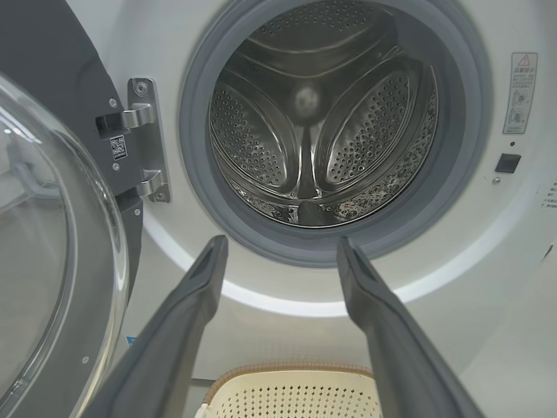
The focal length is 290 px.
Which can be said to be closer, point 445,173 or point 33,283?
point 33,283

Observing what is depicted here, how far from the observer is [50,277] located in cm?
21.2

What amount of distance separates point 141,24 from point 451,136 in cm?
32.5

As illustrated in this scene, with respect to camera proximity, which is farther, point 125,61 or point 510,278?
point 510,278

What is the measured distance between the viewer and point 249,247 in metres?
0.38

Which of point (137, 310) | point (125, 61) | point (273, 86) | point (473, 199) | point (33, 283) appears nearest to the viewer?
point (33, 283)

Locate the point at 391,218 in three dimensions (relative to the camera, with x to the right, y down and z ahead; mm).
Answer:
(145, 13, 366)

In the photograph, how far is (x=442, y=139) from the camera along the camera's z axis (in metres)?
0.31

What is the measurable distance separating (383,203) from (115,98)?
0.33 meters

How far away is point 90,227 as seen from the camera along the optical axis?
22.6 cm

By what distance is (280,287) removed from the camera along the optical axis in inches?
16.28

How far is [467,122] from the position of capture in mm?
282

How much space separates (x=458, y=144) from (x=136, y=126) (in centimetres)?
32.8

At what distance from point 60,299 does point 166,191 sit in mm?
149

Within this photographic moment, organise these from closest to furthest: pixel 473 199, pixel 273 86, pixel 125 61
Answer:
pixel 125 61 < pixel 473 199 < pixel 273 86

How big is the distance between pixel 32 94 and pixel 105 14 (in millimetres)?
111

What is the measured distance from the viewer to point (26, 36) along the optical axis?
6.55 inches

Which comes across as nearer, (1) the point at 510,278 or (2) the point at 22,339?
(2) the point at 22,339

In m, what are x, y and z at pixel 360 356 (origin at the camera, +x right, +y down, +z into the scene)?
(0.129, 0.234, 0.456)

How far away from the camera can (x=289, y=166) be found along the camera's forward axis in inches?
26.31

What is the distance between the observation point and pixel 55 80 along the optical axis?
188mm

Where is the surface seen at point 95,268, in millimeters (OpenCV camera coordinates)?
(-155, 51, 242)

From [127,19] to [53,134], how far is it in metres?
0.13
